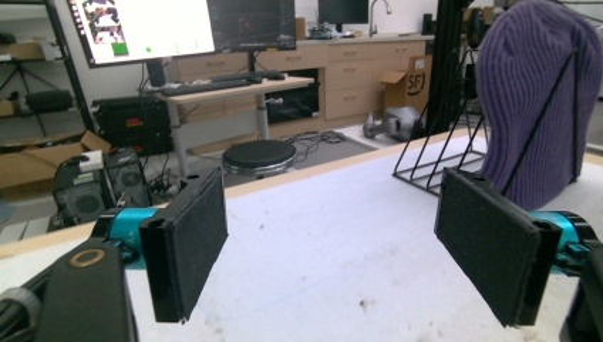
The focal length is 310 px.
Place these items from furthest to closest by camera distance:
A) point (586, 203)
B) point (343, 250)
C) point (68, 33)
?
point (68, 33) → point (586, 203) → point (343, 250)

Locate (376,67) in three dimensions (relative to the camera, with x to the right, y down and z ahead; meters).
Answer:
(0.773, -1.071, 3.208)

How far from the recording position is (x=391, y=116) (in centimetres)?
254.7

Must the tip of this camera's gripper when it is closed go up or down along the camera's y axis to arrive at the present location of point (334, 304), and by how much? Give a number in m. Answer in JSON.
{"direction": "down", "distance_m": 0.101}

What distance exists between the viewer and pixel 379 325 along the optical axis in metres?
0.23

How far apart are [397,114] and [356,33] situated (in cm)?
128.3

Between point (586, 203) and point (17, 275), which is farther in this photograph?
point (586, 203)

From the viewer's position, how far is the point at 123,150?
1654mm

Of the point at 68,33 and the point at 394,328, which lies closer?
the point at 394,328

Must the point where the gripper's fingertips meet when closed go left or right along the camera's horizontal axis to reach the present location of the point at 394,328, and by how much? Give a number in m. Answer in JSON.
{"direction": "right", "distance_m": 0.059}

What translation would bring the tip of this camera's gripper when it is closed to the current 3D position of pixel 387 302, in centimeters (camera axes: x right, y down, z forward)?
(6.0, 9.9, 13.6)

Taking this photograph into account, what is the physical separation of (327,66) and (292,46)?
3.307 feet

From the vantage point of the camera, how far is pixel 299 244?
12.97 inches

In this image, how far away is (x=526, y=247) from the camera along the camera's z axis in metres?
0.07

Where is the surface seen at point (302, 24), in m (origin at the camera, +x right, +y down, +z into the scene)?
(0.003, -1.270, 2.685)

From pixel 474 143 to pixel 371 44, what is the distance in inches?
110.78

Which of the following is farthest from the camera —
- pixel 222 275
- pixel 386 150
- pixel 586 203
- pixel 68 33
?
pixel 68 33

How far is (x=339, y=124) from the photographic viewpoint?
3.19 m

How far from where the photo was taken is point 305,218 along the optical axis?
37.5 cm

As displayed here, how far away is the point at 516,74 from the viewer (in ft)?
1.04

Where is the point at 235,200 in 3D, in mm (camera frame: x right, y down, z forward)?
(-92, 41, 429)

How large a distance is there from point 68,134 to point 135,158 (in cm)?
128.8

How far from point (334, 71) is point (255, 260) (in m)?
2.88

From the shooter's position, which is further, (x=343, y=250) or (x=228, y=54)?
(x=228, y=54)

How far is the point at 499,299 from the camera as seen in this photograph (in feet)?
0.24

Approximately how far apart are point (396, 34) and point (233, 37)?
2.48 metres

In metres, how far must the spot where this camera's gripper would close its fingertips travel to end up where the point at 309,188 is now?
0.34
